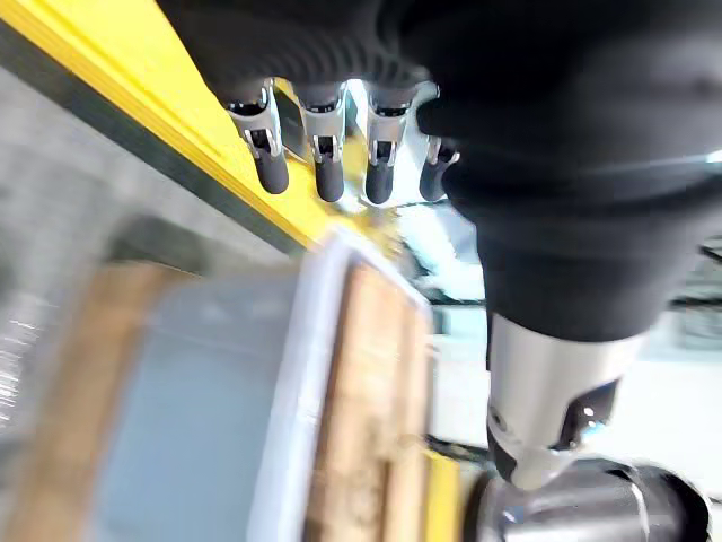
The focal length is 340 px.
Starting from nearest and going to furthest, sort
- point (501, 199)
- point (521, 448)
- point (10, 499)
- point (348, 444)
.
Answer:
point (501, 199)
point (521, 448)
point (348, 444)
point (10, 499)

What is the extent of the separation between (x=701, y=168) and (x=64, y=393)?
648 mm

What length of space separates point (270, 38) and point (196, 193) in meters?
0.73

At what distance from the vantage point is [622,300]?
0.203ft

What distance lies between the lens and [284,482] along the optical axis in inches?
10.87

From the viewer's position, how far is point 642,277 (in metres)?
0.06

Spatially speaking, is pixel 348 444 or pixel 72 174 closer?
pixel 348 444

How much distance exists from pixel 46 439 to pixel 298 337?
418 millimetres

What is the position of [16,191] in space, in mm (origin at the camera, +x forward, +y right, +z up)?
(451, -469, 119)

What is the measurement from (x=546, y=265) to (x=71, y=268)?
2.139 ft

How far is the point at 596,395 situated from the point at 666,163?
5.5cm

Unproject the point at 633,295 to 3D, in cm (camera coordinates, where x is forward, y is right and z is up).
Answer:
(6.1, 4.7, -0.3)

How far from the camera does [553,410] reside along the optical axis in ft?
0.28

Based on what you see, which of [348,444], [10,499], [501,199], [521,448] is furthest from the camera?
[10,499]

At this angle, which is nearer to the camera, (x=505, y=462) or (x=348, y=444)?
(x=505, y=462)

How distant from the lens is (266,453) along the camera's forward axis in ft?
0.97

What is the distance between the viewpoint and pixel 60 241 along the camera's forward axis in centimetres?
49.7

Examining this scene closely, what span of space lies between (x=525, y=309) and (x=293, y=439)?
0.27 meters

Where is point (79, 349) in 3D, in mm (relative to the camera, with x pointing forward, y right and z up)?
(485, -410, -97)

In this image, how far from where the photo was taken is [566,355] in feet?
0.24

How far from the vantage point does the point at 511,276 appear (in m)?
0.07

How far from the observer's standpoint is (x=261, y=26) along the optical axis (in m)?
0.06

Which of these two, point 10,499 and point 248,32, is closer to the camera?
point 248,32
